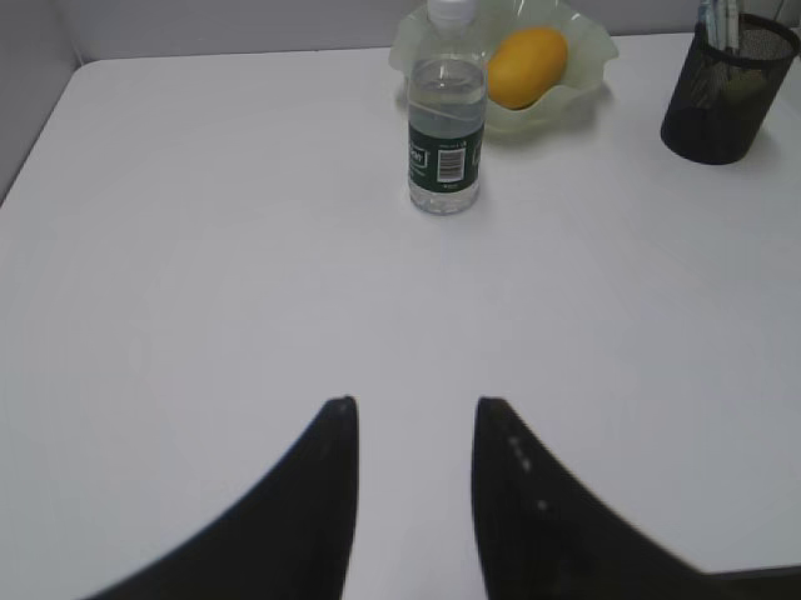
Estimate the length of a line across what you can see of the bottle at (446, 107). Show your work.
Real size ≈ 5.4 cm
Edge pixels: (408, 107), (484, 107)
Size in pixels = 484 - 408 = 76 px
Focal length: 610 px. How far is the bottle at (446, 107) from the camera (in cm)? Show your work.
Depth = focal length × real size / size in pixels = 610 × 5.4 / 76 = 43.3 cm
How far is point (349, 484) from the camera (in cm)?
10.5
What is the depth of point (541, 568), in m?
0.07
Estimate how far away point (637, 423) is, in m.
0.38
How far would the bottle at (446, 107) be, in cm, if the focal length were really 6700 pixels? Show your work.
Depth = focal length × real size / size in pixels = 6700 × 5.4 / 76 = 476.1 cm
